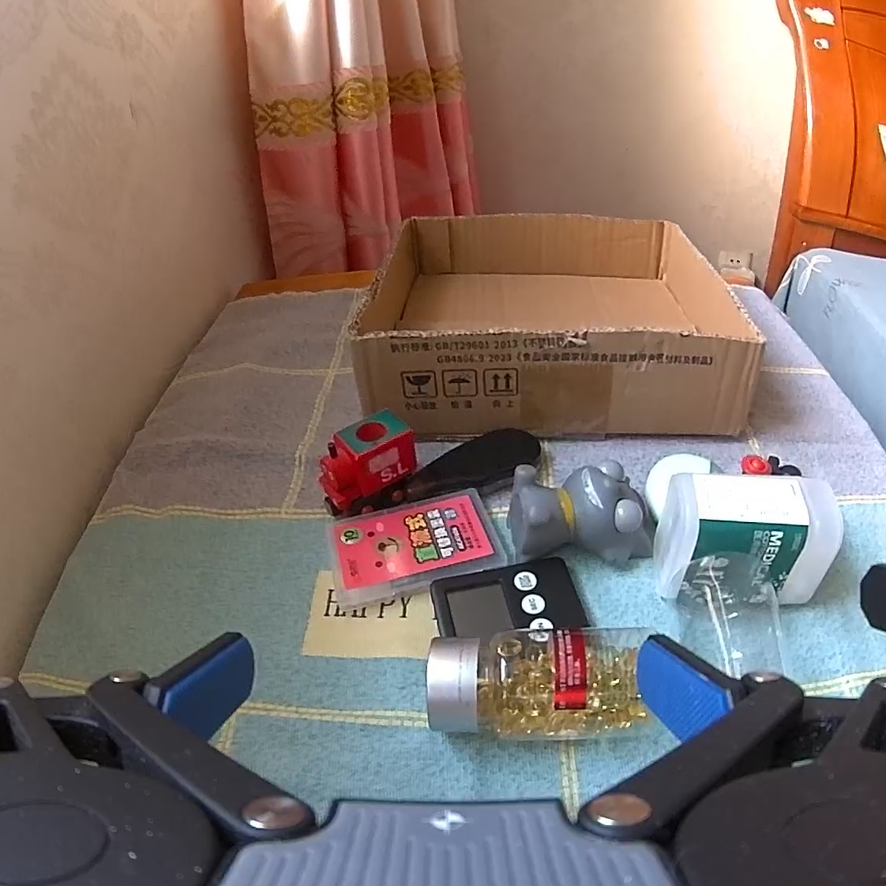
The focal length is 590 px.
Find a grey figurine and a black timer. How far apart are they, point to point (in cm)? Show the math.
Grey figurine: pixel (595, 512), depth: about 28.1 cm
Black timer: pixel (534, 595), depth: about 27.9 cm
Difference across the image: about 5.0 cm
Depth difference = 28.1 - 27.9 = 0.2 cm
Distance = sqrt(difference across the image^2 + depth difference^2) = sqrt(5.0^2 + 0.2^2) = 5.0 cm
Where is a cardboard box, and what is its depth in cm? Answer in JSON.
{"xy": [499, 355], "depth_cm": 33.1}
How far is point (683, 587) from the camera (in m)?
0.265
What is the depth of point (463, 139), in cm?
80.0
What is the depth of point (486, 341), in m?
0.325
